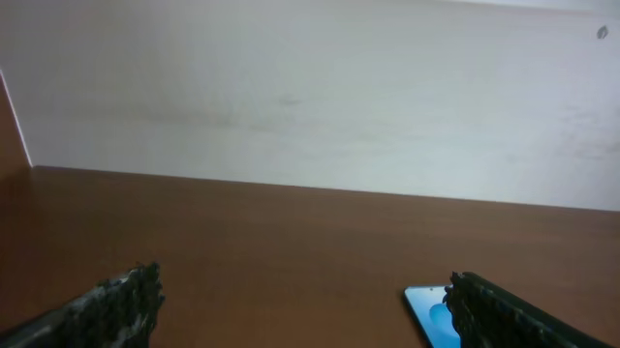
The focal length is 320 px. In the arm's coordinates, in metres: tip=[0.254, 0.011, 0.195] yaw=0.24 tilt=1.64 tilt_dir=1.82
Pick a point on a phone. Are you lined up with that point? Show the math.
Phone: at (422, 296)
Where the gripper would land if lowered vertically: below the picture
Gap right in the picture ≈ 0.146 m
Gap up in the picture ≈ 0.215 m
Picture right, in the arm's axes = (cos(yaw), sin(yaw)) = (cos(0.24), sin(0.24)) = (0.971, 0.238)
Picture up, in the arm's axes = (-sin(yaw), cos(yaw)) = (-0.238, 0.971)
Move = gap right * picture right + gap up * picture up = 0.146 * (0.971, 0.238) + 0.215 * (-0.238, 0.971) = (0.091, 0.244) m
Goal = tip + move = (0.254, 0.011) + (0.091, 0.244) = (0.345, 0.255) m
Distance to move = sqrt(0.091^2 + 0.244^2) = 0.260 m
Lined up (within 0.02 m)? 0.260 >= 0.02, so no
